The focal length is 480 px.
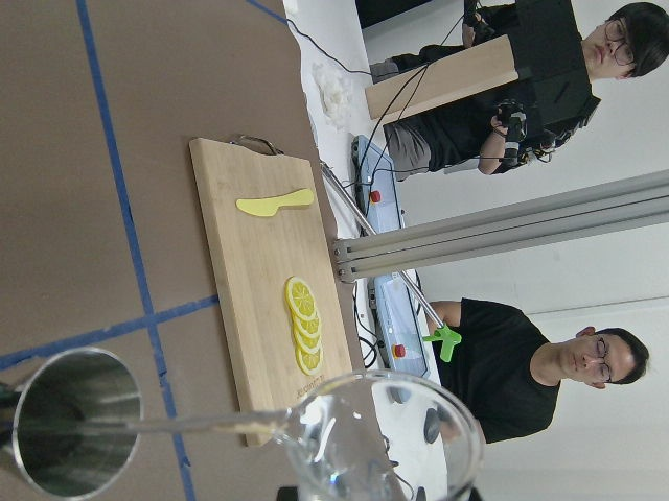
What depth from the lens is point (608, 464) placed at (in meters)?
2.387

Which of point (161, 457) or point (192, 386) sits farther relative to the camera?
point (192, 386)

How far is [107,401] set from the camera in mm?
195

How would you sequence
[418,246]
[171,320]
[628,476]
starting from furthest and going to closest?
1. [628,476]
2. [418,246]
3. [171,320]

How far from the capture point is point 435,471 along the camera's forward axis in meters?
0.152

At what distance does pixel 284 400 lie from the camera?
54.8 cm

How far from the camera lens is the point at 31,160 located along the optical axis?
0.360 m

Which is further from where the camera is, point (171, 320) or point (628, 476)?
point (628, 476)

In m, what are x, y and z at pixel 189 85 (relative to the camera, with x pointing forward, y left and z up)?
(0.538, 0.163, 0.183)

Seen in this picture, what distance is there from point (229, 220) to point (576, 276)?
225.4cm

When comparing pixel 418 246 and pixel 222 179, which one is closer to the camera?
pixel 222 179

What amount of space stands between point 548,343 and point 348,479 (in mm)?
1741

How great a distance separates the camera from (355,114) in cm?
125.5

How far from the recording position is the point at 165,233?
0.463 metres

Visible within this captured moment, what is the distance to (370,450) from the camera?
14.5 centimetres

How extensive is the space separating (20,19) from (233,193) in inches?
9.54

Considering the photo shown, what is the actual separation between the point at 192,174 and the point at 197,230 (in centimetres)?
6.1

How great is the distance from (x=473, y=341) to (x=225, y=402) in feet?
4.514

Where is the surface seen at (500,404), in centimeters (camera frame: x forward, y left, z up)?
(165.5, -56.3, -53.4)

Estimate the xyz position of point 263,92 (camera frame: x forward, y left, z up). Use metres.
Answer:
(0.676, 0.100, 0.219)

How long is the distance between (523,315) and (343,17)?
1162 mm

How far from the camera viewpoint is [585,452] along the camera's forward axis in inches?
95.92

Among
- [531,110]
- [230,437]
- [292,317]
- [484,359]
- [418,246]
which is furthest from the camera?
[484,359]
